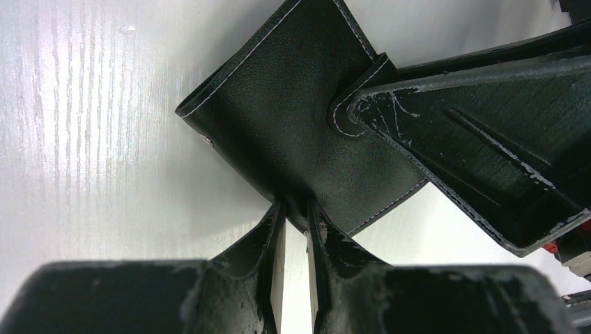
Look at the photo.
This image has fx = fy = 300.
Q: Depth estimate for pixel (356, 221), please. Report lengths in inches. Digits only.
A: 6.2
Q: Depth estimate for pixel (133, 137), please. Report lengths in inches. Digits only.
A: 4.7
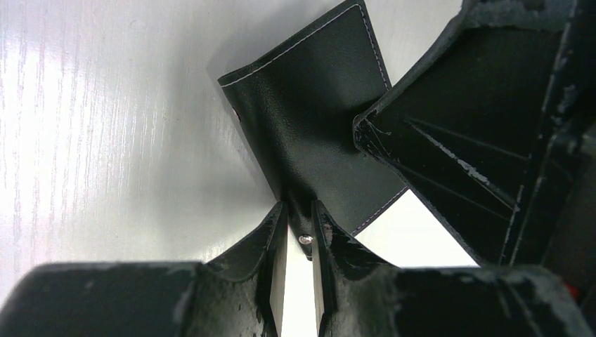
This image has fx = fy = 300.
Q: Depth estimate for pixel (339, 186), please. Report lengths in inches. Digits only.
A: 6.1
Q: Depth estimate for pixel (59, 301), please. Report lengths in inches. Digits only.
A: 1.2
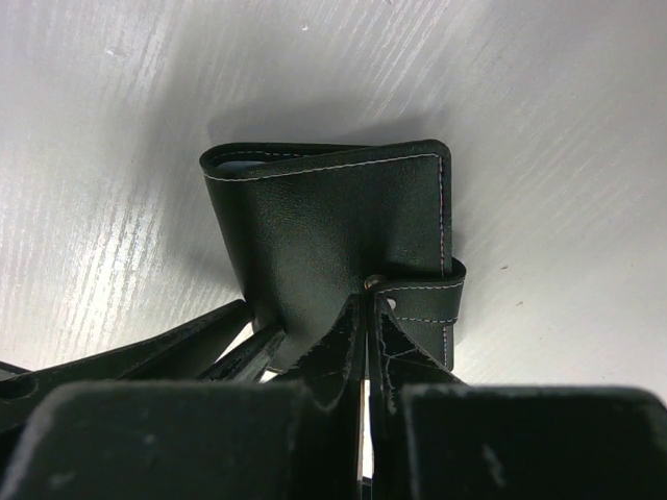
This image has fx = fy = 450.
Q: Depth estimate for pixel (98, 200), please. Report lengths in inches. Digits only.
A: 6.5
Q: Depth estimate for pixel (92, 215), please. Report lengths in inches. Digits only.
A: 6.7
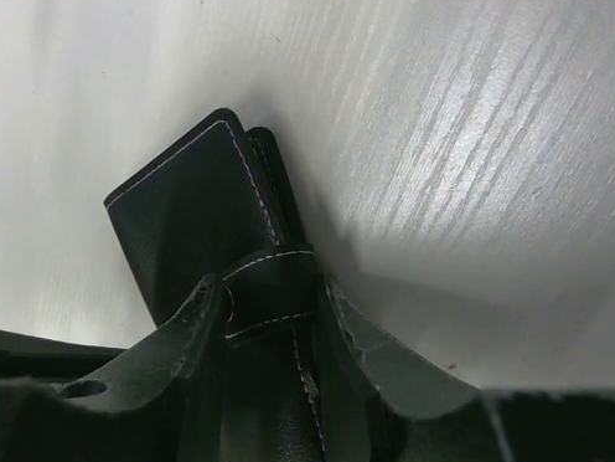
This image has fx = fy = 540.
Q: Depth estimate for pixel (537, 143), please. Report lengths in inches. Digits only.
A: 4.5
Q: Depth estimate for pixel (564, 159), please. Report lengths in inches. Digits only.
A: 4.4
